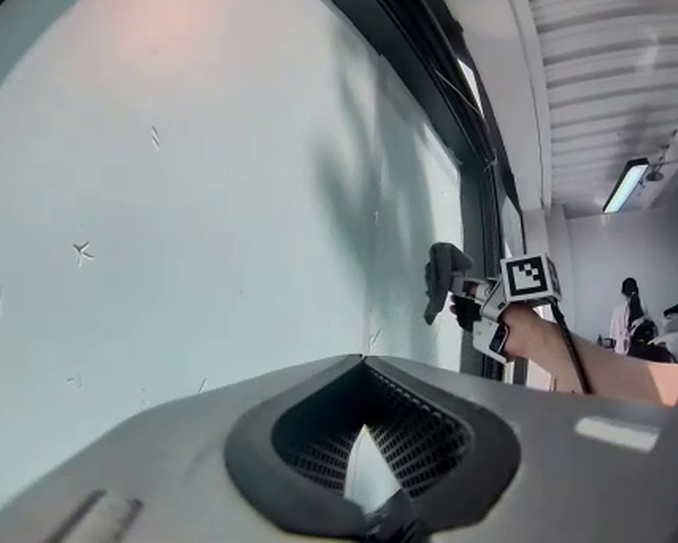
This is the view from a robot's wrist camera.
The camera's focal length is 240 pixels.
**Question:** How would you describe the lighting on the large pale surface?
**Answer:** It is brightly lit, with a soft, blurry shadow falling across its right side.

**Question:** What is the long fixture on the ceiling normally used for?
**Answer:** Lighting the room

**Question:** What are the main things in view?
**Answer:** A large pale panel in a dark frame, an arm with a marker-covered device holding a grey item, a ceiling light, and a person in the background.

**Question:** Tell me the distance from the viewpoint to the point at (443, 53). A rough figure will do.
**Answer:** 12 in.

